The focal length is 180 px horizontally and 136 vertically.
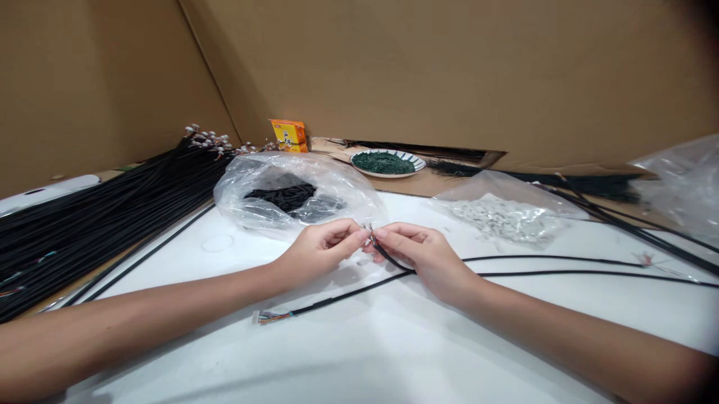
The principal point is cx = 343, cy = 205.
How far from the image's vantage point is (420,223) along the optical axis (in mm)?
296

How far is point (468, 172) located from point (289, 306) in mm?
495

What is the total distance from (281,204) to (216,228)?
109mm

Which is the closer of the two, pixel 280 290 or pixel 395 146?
pixel 280 290

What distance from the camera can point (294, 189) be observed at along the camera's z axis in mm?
344

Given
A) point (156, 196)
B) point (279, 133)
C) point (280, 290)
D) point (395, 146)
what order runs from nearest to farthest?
1. point (280, 290)
2. point (156, 196)
3. point (279, 133)
4. point (395, 146)

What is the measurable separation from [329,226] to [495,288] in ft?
0.528

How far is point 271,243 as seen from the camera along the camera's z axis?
251 mm

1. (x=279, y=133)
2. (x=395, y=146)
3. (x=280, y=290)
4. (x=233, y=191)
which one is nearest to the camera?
(x=280, y=290)

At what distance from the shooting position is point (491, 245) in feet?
0.839

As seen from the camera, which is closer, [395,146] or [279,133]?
[279,133]

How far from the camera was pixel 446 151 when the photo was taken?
53.0cm

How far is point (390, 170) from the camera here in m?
0.418

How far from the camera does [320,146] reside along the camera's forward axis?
0.571 m

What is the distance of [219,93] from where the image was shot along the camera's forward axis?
45.8cm

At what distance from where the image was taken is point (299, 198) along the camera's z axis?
32.5 centimetres

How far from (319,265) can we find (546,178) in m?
0.550

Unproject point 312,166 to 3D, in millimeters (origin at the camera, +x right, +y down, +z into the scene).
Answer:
(-46, -76, 260)

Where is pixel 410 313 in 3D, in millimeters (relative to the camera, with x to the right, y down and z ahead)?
(67, 144, 178)

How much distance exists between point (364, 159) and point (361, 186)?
21.7 cm

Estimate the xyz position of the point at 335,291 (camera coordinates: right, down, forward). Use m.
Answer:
(-0.009, 0.127, 0.197)

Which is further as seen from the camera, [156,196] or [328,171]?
[156,196]

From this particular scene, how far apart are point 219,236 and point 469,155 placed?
0.632 m
